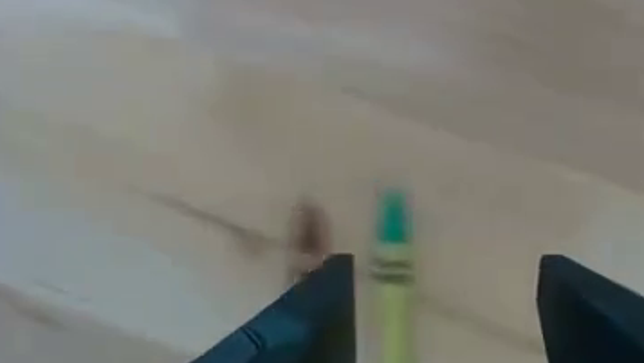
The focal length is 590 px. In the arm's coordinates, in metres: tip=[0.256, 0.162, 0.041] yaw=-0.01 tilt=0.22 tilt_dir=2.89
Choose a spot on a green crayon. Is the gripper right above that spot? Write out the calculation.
Green crayon: at (394, 338)
Spot straight below the gripper: (484, 203)
Gap right in the picture ≈ -0.024 m
Gap up in the picture ≈ -0.043 m
Picture right, in the arm's axes = (cos(yaw), sin(yaw)) = (cos(-0.01), sin(-0.01)) = (1.000, -0.010)
Picture up, in the arm's axes = (-sin(yaw), cos(yaw)) = (0.010, 1.000)
Move = gap right × picture right + gap up × picture up = -0.024 × (1.000, -0.010) + (-0.043) × (0.010, 1.000) = (-0.024, -0.043) m
Goal = tip + move = (0.256, 0.162) + (-0.024, -0.043) = (0.232, 0.119) m
Length of the move = √((-0.024)² + (-0.043)²) = 0.049 m
Lined up (within 0.02 m)? 0.049 ≥ 0.02, so no
